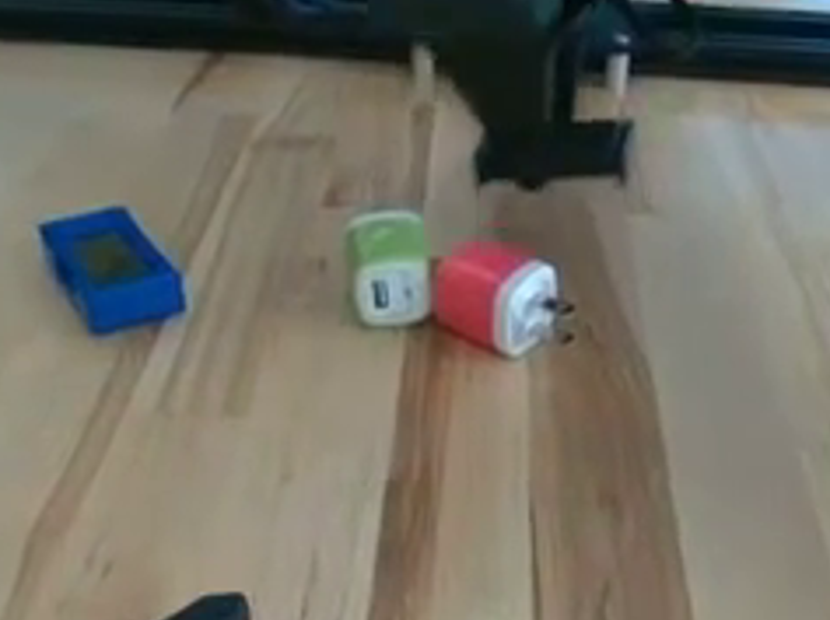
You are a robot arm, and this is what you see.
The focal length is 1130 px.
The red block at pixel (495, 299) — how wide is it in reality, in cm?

roughly 4.6 cm

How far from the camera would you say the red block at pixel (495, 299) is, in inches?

About 15.3 in.

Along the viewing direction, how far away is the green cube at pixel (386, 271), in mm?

I'd estimate 400 mm.

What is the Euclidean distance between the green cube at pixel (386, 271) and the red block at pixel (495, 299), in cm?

4.1 cm or so.

